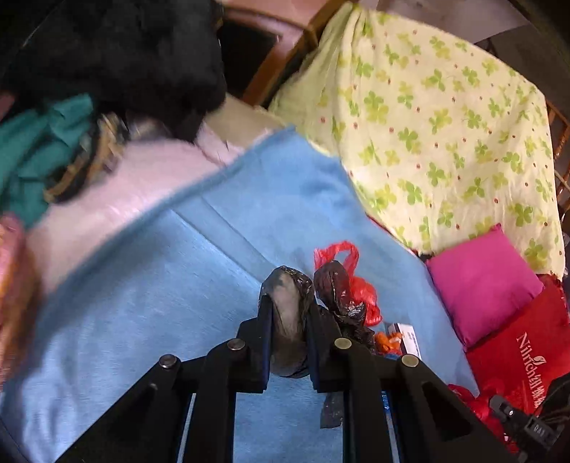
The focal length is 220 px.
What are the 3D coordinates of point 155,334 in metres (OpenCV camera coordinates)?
(-0.102, 0.079, 0.138)

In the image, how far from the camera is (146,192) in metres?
0.244

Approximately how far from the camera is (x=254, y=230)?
30.2 centimetres

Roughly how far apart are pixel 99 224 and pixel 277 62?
0.775 meters

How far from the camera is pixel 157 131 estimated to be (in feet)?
1.150

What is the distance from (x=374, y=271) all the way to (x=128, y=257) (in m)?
0.408

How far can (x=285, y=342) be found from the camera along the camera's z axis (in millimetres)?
105

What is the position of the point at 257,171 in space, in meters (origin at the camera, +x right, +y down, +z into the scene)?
(-0.056, -0.121, 0.437)

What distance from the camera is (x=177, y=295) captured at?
174mm

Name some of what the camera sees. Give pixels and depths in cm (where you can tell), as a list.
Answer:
- red paper bag (520, 344)
- clover-print quilt (448, 124): 71.5 cm

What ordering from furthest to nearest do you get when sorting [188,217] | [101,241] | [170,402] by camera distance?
[188,217]
[101,241]
[170,402]

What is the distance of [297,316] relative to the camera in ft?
0.362

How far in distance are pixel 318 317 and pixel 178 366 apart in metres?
0.067

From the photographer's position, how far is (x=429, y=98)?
0.692 meters

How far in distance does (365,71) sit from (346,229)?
2.382 ft

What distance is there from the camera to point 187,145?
16.03 inches

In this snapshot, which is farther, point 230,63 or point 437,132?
point 437,132

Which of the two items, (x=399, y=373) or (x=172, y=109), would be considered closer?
(x=399, y=373)
